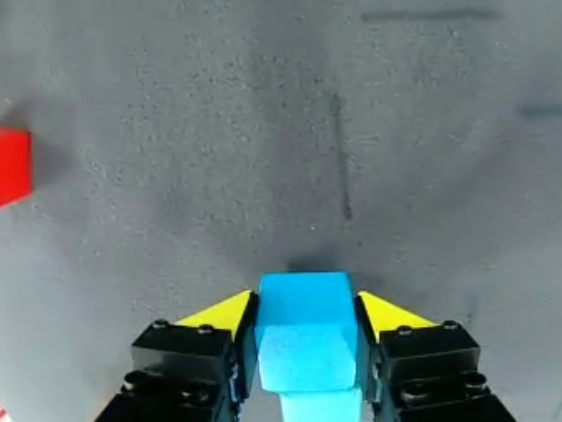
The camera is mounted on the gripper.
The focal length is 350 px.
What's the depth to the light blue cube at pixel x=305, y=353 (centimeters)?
9.5
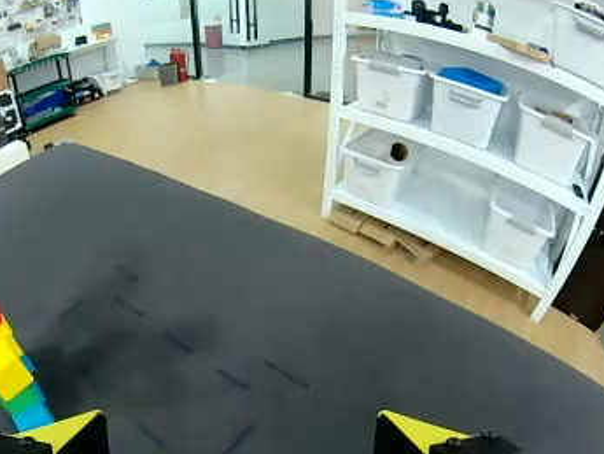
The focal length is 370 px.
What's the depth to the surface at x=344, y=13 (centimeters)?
127.5
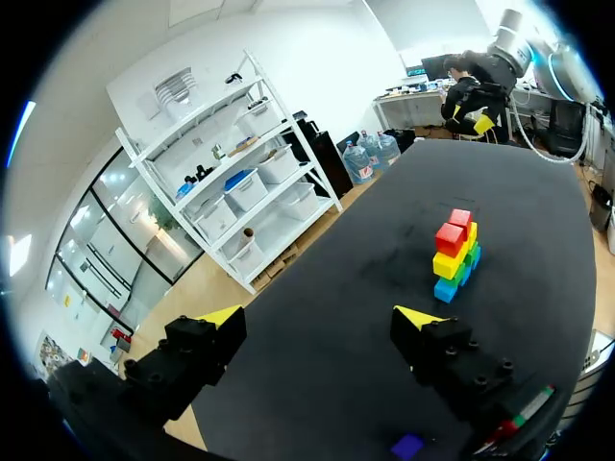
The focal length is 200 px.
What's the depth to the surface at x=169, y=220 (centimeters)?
239.1
